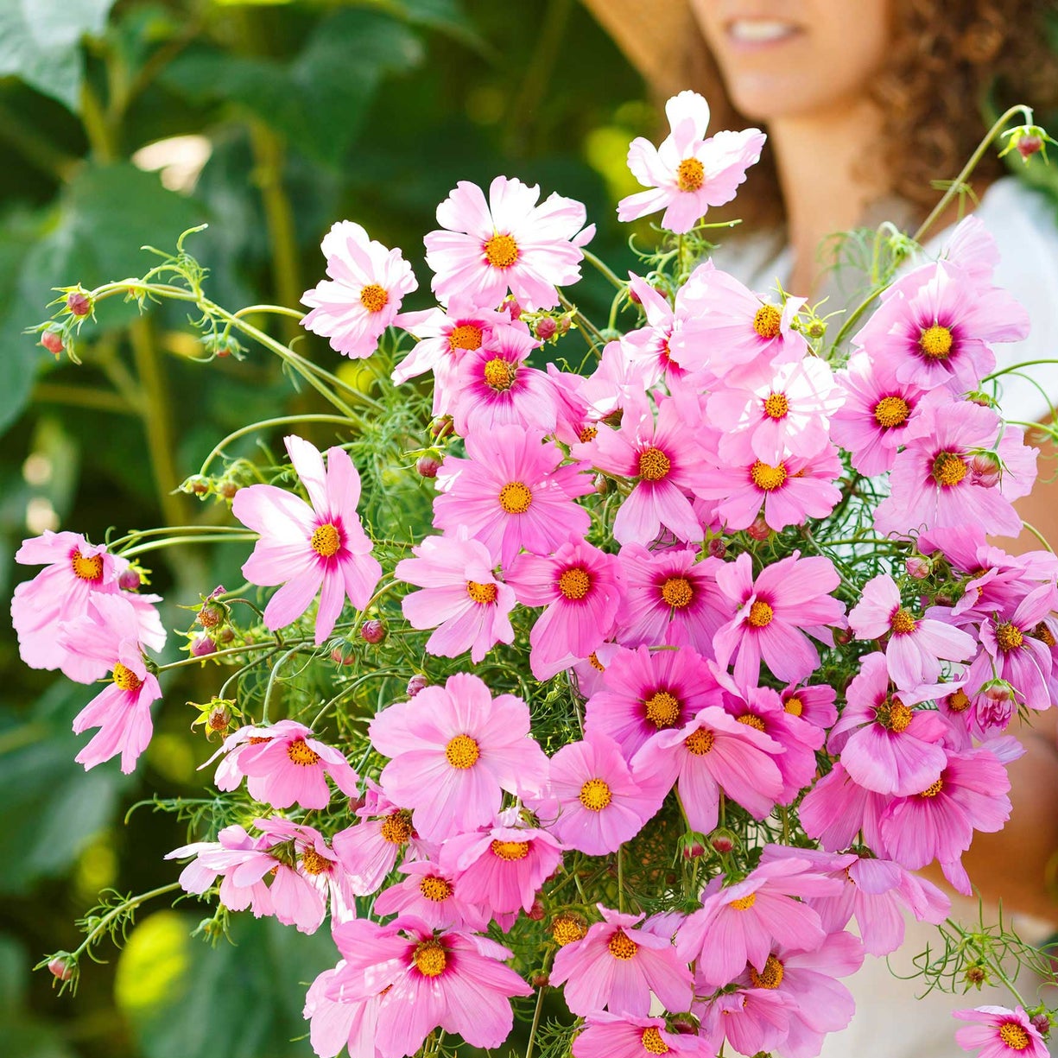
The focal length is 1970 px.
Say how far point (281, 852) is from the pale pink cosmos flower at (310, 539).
Somewhere around 120 mm.
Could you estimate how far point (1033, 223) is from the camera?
The camera is 1324 mm from point (1033, 223).
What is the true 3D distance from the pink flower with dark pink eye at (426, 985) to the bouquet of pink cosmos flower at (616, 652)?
About 143 mm, straight-line.
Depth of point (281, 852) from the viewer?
It's about 753 mm away.
